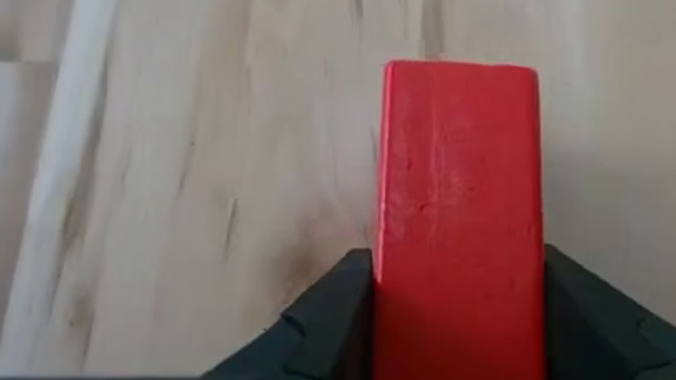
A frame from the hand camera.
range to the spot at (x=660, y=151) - 0.123 meters
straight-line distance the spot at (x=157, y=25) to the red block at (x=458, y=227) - 0.093 meters
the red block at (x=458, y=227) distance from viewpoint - 0.089 meters
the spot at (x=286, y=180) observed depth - 0.126 meters
